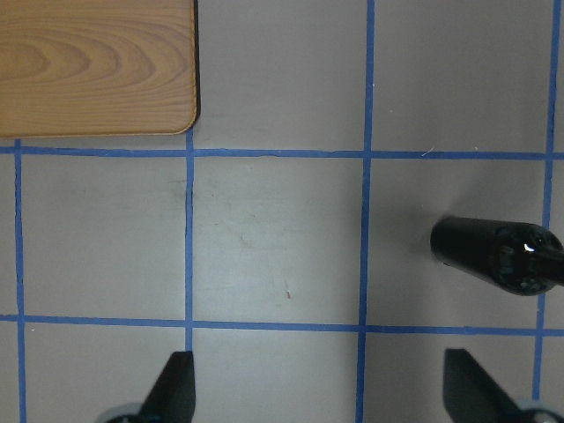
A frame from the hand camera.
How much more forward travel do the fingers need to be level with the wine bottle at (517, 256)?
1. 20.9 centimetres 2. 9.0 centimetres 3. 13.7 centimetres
1.
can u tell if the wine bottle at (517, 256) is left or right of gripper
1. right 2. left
1.
